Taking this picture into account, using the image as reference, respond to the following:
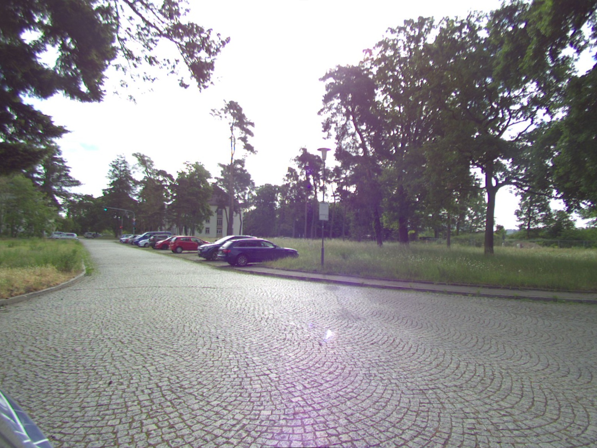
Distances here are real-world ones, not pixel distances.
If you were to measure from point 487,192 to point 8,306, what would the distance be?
90.6ft

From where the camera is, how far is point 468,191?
28875 millimetres

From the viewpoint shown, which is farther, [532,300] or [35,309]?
[532,300]

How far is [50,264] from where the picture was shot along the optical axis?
43.4 ft

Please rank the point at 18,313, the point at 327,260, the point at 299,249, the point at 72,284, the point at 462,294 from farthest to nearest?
the point at 299,249
the point at 327,260
the point at 72,284
the point at 462,294
the point at 18,313

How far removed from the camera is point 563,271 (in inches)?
568

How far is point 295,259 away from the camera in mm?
18330

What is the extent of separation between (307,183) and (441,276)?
63.7m

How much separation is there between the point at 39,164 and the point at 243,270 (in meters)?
9.75

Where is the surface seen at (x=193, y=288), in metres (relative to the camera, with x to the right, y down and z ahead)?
(-3.09, 1.83, 11.03)

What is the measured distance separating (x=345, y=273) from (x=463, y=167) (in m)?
11.2

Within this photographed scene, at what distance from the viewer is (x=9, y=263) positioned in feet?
52.1

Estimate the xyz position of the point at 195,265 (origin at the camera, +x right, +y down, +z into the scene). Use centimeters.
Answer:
(-596, 232, 2176)

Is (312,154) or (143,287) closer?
(143,287)

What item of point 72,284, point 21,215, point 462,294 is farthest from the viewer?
point 21,215

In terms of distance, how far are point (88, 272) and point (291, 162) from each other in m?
64.1

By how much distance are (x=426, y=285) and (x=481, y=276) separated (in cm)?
223

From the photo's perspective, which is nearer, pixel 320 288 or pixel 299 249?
pixel 320 288

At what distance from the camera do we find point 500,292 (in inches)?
437

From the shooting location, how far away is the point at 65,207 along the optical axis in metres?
79.0

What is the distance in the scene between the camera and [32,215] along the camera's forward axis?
62.9 metres

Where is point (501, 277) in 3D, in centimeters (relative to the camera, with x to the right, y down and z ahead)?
(706, 179, 1279)

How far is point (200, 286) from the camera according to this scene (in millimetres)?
11216
